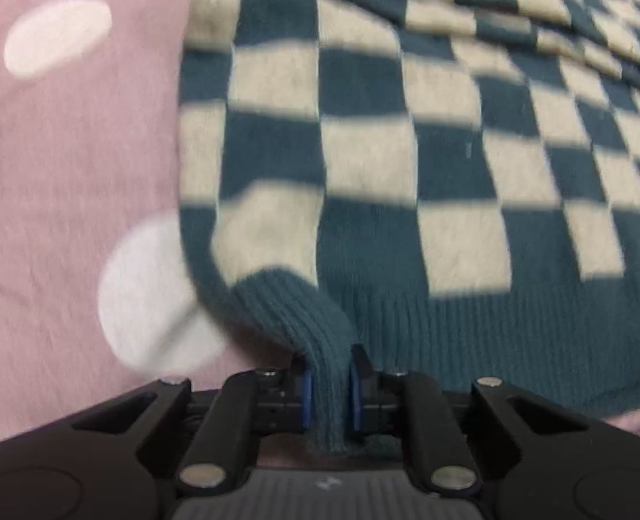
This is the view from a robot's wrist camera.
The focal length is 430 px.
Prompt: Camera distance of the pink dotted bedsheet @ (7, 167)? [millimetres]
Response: 173 millimetres.

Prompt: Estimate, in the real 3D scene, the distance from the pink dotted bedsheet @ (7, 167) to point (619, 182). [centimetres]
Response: 39 centimetres.

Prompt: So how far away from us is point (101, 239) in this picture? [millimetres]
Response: 179 millimetres.

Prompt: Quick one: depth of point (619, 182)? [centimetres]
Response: 25 centimetres.

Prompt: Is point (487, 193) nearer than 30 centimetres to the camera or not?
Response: Yes.

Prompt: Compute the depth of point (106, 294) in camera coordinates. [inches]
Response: 7 inches.

